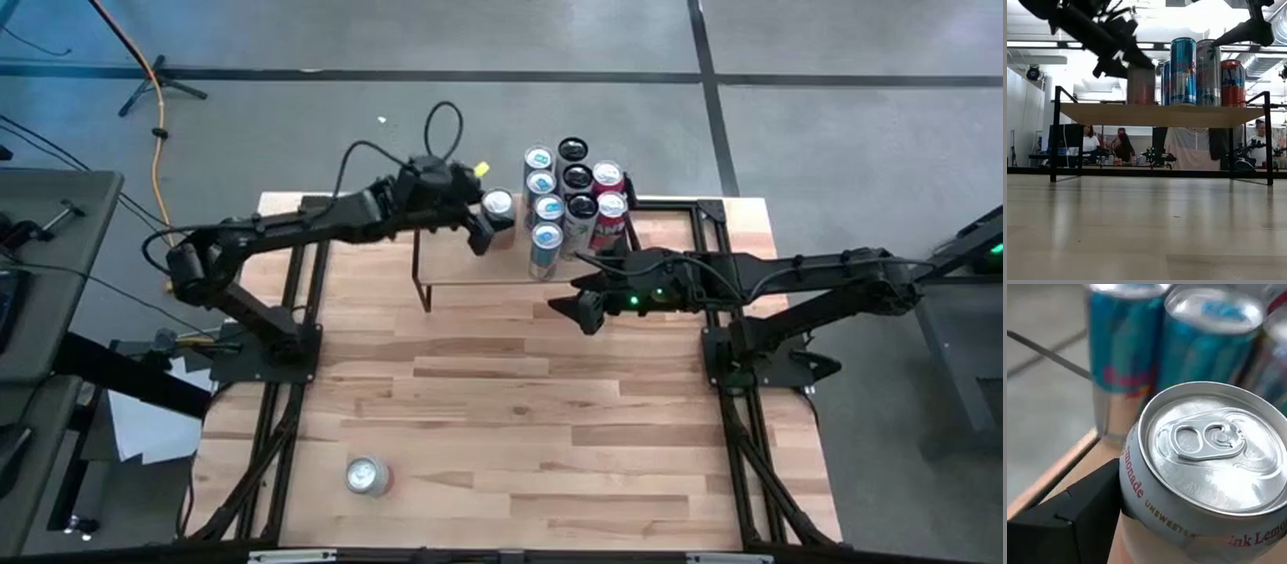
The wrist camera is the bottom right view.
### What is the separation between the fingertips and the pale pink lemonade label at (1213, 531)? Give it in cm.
4.2

